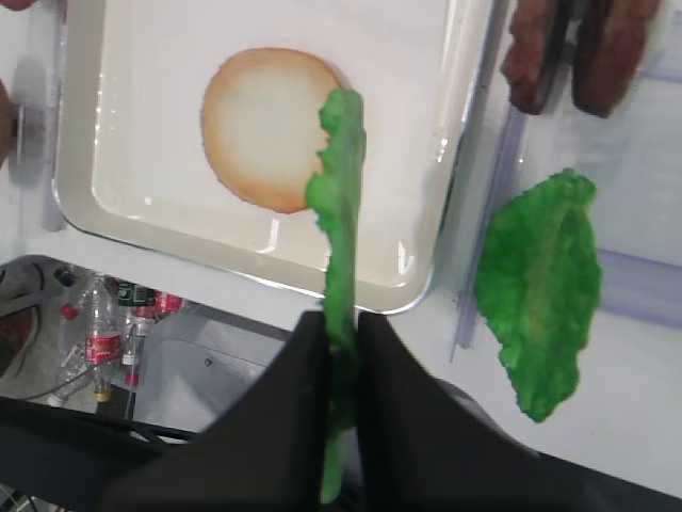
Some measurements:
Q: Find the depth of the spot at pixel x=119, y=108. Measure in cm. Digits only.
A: 35.2
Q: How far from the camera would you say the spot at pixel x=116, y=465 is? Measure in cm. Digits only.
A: 42.5
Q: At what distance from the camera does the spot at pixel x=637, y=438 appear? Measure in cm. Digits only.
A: 30.3
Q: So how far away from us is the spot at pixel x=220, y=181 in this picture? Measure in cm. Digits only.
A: 32.1
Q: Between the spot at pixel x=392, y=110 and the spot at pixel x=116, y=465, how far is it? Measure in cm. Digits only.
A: 35.5
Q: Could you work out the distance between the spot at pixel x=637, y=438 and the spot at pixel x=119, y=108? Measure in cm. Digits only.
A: 38.2
